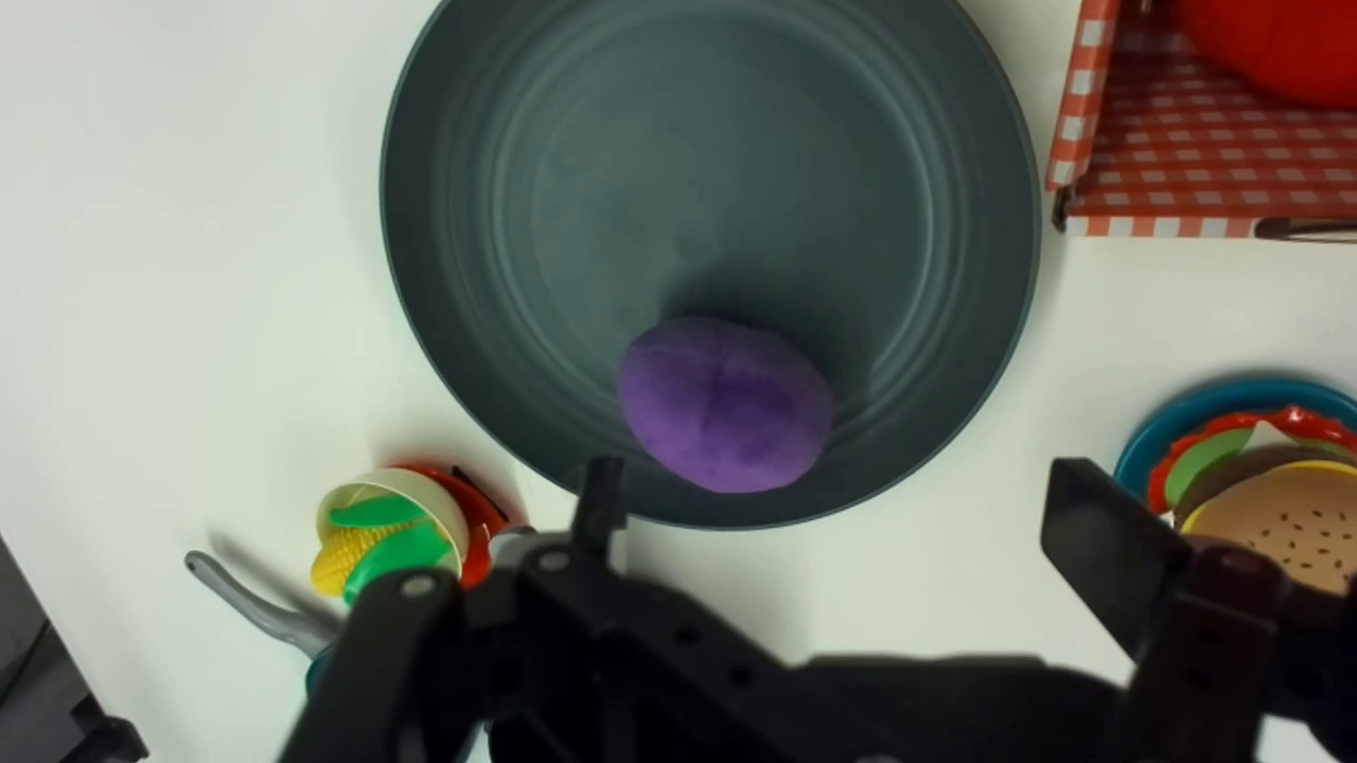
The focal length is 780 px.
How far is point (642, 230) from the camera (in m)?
0.328
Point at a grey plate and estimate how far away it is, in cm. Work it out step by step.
Location: (700, 159)
Endpoints: (389, 264), (1039, 264)
Apparent size = 1039 - 389 = 650 px
True size ≈ 25.6 cm
Distance from the camera = focal length × true size / apparent size = 780 × 25.6 / 650 = 30.7 cm
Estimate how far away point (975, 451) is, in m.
0.341
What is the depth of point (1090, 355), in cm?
31.1
